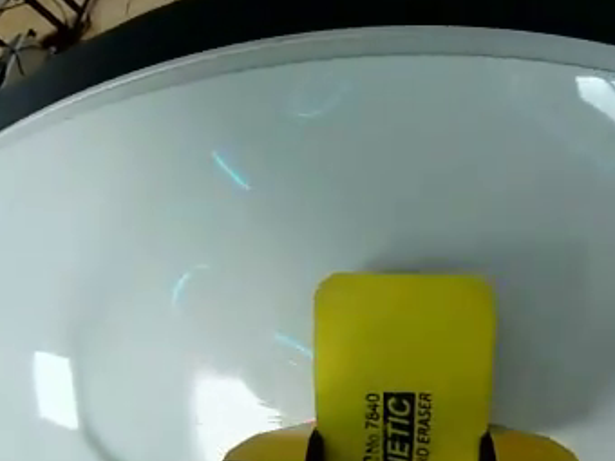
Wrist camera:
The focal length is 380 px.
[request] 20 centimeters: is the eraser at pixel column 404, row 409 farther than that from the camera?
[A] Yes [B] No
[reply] [B] No
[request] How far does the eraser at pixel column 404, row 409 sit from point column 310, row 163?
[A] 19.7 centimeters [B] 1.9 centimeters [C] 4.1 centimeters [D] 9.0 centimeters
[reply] [D] 9.0 centimeters
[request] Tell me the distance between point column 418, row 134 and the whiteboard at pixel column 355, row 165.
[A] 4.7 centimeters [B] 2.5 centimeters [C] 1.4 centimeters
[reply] [B] 2.5 centimeters
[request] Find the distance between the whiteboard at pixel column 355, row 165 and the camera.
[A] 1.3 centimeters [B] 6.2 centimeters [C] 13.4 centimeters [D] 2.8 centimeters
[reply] [C] 13.4 centimeters
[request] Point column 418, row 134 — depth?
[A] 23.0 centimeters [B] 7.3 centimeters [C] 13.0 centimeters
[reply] [C] 13.0 centimeters
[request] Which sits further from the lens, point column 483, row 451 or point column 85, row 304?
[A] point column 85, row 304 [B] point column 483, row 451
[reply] [A] point column 85, row 304
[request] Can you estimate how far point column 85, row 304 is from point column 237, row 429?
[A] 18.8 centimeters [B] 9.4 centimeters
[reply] [B] 9.4 centimeters
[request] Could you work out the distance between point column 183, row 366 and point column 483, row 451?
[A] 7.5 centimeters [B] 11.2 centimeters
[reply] [B] 11.2 centimeters
